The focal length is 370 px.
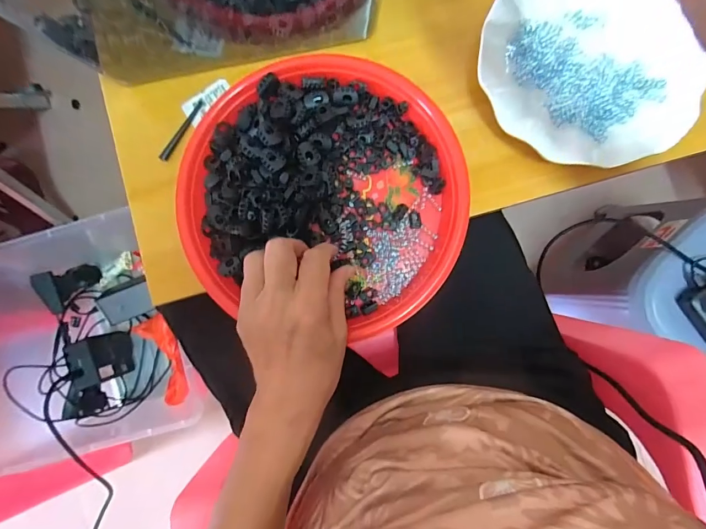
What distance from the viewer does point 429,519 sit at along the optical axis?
8.60 inches

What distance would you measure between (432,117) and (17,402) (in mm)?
680

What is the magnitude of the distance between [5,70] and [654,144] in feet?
4.319

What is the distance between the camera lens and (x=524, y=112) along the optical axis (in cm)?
32.5

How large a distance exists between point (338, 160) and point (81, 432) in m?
0.622

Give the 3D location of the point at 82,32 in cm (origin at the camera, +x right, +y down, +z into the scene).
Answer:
(-22.0, -18.9, 30.5)

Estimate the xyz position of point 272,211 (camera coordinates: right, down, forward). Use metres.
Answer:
(-0.066, -0.043, 0.306)

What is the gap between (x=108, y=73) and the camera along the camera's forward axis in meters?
0.334

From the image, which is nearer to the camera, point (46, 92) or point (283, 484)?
point (283, 484)

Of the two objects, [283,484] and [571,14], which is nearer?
[283,484]

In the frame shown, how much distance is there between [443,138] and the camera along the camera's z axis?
1.030ft

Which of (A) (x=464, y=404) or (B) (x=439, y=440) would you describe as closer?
(B) (x=439, y=440)

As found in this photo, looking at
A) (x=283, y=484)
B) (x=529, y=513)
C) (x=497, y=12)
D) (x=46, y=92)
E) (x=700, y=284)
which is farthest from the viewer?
(x=46, y=92)

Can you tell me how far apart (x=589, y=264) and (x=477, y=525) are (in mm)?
793

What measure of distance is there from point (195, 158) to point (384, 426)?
28.9 centimetres

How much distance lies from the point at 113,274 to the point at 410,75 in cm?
57.1

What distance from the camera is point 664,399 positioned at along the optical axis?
315 mm

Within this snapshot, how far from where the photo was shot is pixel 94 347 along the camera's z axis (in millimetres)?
575

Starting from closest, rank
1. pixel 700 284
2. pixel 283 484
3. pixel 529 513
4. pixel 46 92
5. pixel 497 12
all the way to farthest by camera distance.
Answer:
pixel 529 513 → pixel 283 484 → pixel 497 12 → pixel 700 284 → pixel 46 92

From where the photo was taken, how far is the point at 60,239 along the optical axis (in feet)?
2.112

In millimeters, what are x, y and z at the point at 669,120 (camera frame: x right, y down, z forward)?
(264, -120, 313)

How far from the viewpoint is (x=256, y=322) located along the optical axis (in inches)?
10.14

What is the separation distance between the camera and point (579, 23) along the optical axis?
33.5 centimetres
